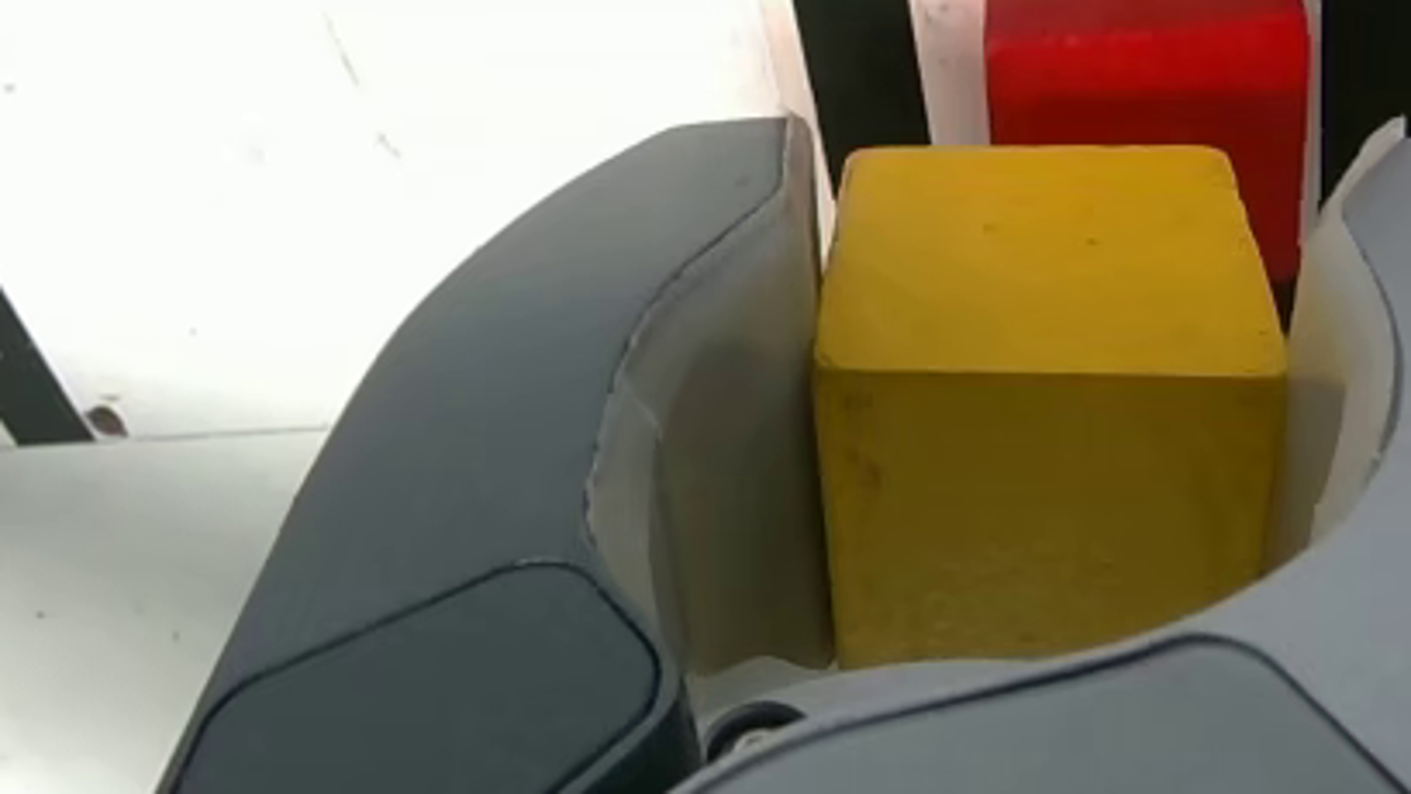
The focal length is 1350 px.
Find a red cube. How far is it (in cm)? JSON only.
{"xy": [1143, 32], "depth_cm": 15.7}
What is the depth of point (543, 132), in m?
0.230
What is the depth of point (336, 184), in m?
0.241
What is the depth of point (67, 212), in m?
0.252
